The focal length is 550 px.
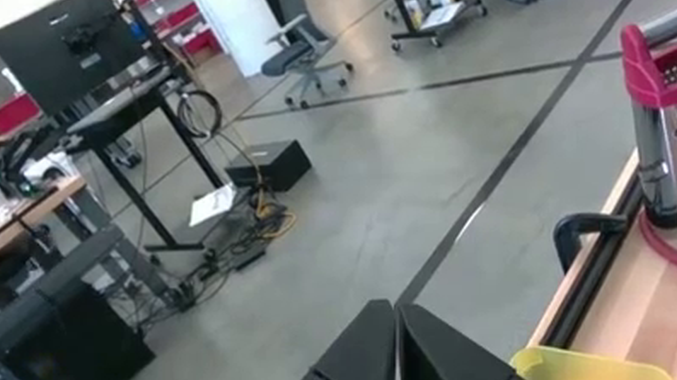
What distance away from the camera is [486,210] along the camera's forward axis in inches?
90.93

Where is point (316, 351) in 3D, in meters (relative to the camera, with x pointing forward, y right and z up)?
(2.085, -0.085, -0.623)

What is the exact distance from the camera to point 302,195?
3324mm

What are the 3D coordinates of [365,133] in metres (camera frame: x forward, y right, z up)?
(3.625, 0.178, 0.360)

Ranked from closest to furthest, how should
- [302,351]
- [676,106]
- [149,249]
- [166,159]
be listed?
[676,106] < [302,351] < [149,249] < [166,159]

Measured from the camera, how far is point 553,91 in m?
2.867

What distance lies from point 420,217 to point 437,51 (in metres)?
2.093

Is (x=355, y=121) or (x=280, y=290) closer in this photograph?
(x=280, y=290)

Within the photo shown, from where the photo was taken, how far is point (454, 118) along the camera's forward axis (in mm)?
3170

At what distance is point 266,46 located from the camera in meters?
5.462

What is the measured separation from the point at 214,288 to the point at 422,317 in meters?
2.945

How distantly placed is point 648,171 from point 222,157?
3.582m

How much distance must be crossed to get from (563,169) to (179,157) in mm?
3592

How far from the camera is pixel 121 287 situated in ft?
9.652

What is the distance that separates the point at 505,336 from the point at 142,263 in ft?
6.355

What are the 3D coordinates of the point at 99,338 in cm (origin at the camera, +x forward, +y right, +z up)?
(251.1, -110.3, -68.7)

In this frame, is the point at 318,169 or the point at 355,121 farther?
the point at 355,121

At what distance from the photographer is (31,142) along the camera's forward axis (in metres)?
2.872

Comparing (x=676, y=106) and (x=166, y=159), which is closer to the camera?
(x=676, y=106)

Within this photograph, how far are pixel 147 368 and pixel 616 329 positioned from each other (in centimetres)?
247.4

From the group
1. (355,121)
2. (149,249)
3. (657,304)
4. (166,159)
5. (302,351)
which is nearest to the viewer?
(657,304)

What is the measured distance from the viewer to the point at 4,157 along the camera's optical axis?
283.3 cm

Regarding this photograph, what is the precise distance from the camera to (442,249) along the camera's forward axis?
2.232 m
